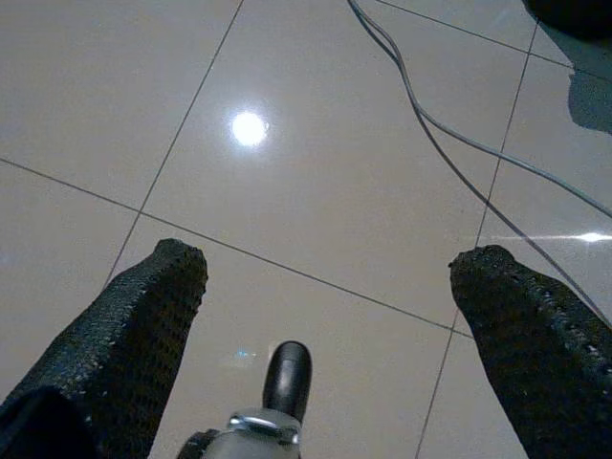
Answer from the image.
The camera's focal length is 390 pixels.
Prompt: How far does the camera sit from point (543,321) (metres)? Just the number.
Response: 0.068

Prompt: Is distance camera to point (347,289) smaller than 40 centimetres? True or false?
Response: false

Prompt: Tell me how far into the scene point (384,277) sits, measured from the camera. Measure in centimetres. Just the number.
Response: 66.5

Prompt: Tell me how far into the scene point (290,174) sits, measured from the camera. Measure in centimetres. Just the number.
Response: 70.5

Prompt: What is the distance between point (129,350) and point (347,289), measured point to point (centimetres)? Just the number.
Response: 61.0

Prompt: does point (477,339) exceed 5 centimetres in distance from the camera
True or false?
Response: true

